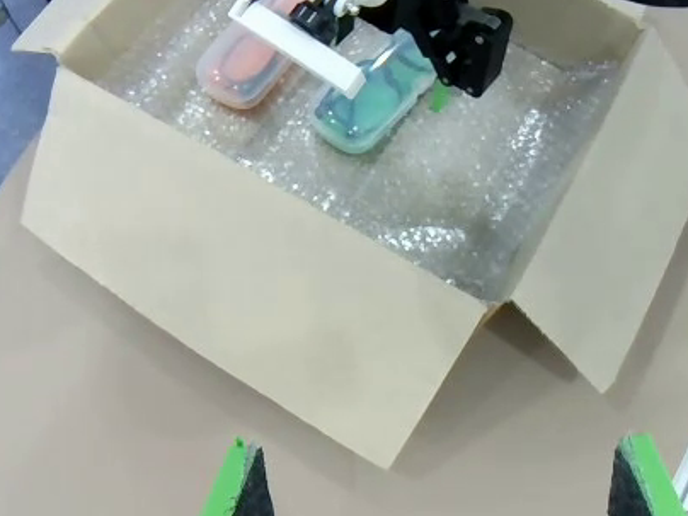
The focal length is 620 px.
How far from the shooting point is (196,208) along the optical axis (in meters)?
0.384

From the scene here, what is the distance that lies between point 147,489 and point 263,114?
297mm

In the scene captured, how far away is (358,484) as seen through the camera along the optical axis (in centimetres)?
40.5

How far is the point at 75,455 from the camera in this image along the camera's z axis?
1.363 feet

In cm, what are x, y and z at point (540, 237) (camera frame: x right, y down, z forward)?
(11.2, -1.2, 34.2)

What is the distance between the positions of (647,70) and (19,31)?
192.5 cm

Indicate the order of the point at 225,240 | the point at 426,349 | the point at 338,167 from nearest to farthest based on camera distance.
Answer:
the point at 426,349
the point at 225,240
the point at 338,167

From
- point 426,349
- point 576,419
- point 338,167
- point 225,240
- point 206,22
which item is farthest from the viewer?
point 206,22

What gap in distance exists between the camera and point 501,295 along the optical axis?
1.174 ft

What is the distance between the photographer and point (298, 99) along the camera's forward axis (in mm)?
486

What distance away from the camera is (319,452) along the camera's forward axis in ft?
1.352

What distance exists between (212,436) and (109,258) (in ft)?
0.475

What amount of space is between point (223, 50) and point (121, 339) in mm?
239

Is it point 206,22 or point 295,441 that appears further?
point 206,22

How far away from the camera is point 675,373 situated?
41.6 cm

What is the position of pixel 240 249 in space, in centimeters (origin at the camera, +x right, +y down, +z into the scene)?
(-6.4, -0.6, 37.9)

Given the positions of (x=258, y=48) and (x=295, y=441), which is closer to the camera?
(x=295, y=441)

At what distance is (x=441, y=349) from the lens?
0.349 m

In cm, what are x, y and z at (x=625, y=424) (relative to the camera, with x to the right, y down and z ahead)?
(20.4, 12.2, 40.7)

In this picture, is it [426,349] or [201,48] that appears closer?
[426,349]

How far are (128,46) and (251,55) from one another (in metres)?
0.104

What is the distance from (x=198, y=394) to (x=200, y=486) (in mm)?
65

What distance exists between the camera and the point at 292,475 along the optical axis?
408 mm
